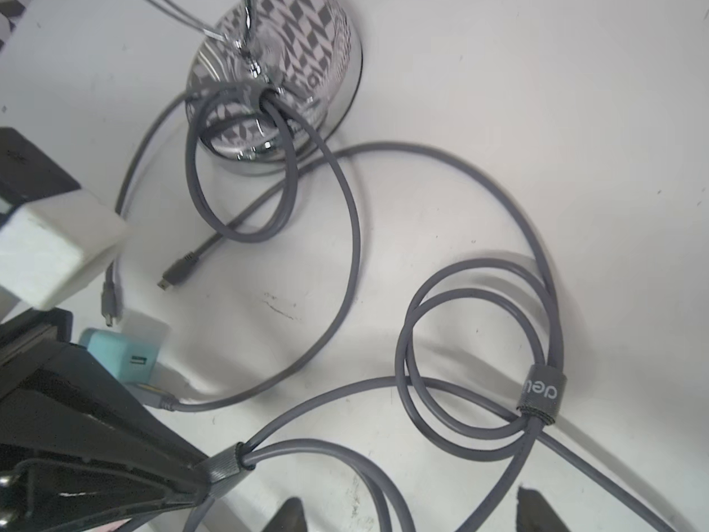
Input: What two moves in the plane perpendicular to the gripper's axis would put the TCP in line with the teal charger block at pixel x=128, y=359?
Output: Left 6.7in, down 2.3in.
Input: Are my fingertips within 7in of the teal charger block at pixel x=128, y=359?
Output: No.
